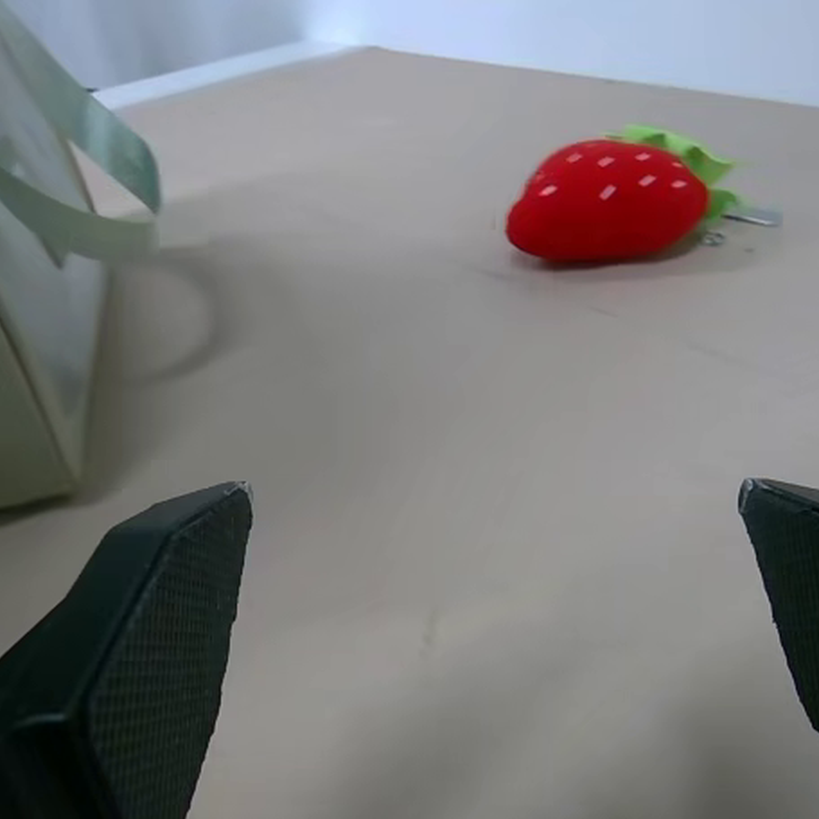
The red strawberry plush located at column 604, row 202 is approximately 0.06 m in width.
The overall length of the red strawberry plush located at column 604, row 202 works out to 0.10 m.
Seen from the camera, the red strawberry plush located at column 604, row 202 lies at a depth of 0.35 m.
